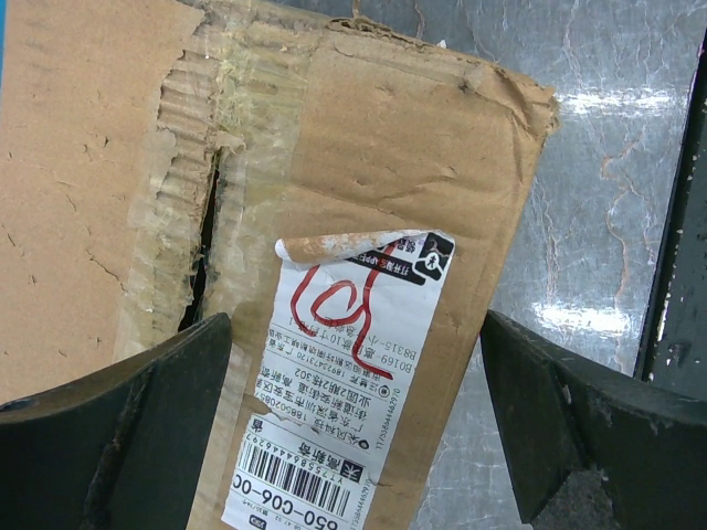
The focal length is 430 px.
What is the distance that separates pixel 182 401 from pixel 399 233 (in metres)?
0.07

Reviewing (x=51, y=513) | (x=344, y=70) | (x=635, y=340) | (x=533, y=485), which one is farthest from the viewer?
(x=635, y=340)

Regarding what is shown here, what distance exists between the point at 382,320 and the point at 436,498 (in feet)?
0.89

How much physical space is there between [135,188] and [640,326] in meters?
0.30

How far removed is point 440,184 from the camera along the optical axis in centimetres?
12.0

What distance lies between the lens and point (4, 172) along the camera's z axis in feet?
0.54

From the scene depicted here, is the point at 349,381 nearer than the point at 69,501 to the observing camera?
No

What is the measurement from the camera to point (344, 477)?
144 mm

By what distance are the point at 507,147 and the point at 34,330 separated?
0.19m

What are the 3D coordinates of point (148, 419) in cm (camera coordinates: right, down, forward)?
(-4.5, 3.2, 9.2)

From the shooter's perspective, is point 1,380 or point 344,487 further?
point 1,380

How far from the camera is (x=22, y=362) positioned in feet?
0.58

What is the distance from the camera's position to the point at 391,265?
0.416 feet

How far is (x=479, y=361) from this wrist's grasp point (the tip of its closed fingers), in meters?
0.19

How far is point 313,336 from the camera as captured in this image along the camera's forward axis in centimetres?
13.9

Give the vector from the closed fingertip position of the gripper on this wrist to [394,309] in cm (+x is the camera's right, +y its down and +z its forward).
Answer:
(1.2, -0.6, -2.0)

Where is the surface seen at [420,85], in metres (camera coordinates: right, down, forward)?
(0.017, -0.050, 0.119)

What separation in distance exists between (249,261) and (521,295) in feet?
0.71

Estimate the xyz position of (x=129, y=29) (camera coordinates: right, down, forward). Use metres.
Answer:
(-0.076, -0.078, 0.141)

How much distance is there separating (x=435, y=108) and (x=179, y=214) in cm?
9.0

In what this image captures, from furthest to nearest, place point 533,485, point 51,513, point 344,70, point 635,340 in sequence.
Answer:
point 635,340 > point 344,70 > point 533,485 > point 51,513

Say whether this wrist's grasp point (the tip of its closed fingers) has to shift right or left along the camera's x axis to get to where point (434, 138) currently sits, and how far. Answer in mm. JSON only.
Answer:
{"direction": "right", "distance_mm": 23}

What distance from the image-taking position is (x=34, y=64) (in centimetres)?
15.3

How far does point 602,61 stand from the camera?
0.26 m

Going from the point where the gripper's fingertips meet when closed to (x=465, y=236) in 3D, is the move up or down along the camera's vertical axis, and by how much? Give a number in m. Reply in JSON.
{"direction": "up", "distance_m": 0.027}

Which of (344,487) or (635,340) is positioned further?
(635,340)

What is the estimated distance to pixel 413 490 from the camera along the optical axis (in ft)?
0.46
